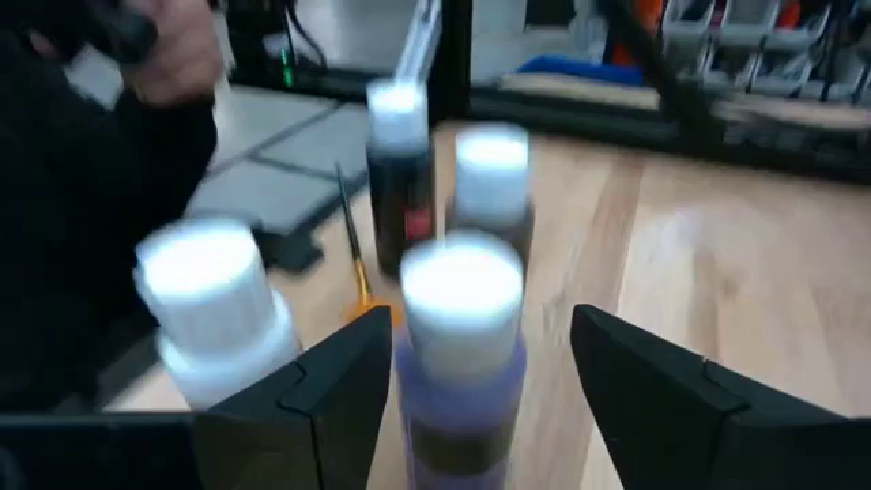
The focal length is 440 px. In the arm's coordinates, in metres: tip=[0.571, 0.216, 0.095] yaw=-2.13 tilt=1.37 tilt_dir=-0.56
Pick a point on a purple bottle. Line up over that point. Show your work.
Purple bottle: pixel (460, 368)
Going straight down, the gripper lands at: (480, 321)
Offset right in the image ~ -0.006 m
Offset up in the image ~ -0.015 m
Image right, in the arm's axes = (cos(yaw), sin(yaw)) = (cos(-2.13), sin(-2.13)) = (-0.531, -0.848)
Image up, in the arm's axes = (-sin(yaw), cos(yaw)) = (0.848, -0.531)
Move = offset right * image right + offset up * image up = -0.006 * (-0.531, -0.848) + (-0.015) * (0.848, -0.531) = (-0.010, 0.013) m
Goal = tip + move = (0.571, 0.216) + (-0.010, 0.013) = (0.561, 0.229) m
Length of the move = sqrt((-0.010)**2 + 0.013**2) = 0.016 m
Lined up to begin with (within 0.02 m)? 0.016 < 0.02, so yes
